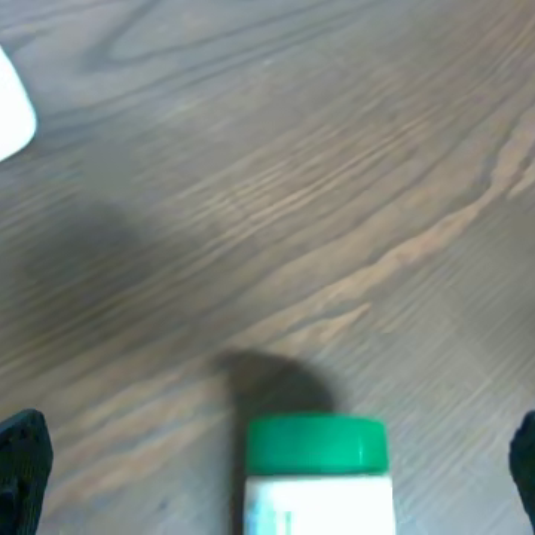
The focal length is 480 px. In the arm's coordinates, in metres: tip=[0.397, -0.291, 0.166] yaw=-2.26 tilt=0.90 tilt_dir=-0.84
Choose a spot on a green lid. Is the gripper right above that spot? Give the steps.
Green lid: pixel (300, 445)
Spot straight below the gripper: (212, 469)
Offset right in the image ≈ 0.031 m
Offset up in the image ≈ 0.008 m
Image right, in the arm's axes = (cos(yaw), sin(yaw)) = (cos(-2.26), sin(-2.26)) = (-0.636, -0.772)
Image up, in the arm's axes = (-sin(yaw), cos(yaw)) = (0.772, -0.636)
Move = offset right · image right + offset up · image up = 0.031 · (-0.636, -0.772) + 0.008 · (0.772, -0.636) = (-0.014, -0.029) m
Target = tip + move = (0.397, -0.291) + (-0.014, -0.029) = (0.383, -0.320) m
Distance to move = √((-0.014)² + (-0.029)²) = 0.032 m
Lined up (within 0.02 m)? 0.032 ≥ 0.02, so no
